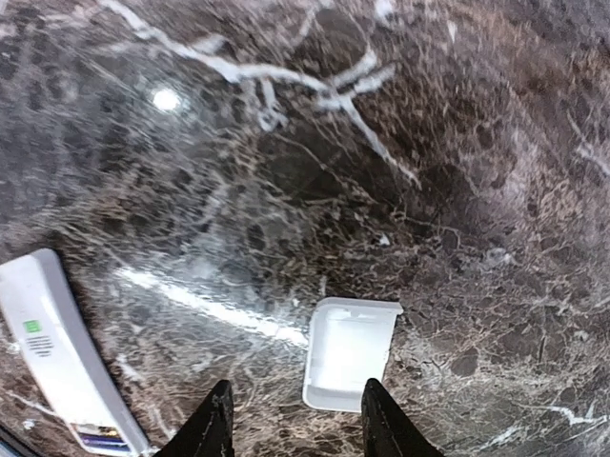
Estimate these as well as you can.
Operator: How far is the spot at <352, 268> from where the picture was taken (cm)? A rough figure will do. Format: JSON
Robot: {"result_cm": 13}
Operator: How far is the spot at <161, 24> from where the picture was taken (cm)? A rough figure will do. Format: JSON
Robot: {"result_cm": 12}
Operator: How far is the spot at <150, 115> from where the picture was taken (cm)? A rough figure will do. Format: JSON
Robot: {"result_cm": 13}
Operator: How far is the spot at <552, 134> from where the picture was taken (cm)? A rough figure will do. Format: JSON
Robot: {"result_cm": 11}
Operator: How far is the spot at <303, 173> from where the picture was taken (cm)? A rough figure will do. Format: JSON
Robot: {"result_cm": 13}
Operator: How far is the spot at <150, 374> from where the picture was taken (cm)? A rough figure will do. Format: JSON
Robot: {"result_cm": 15}
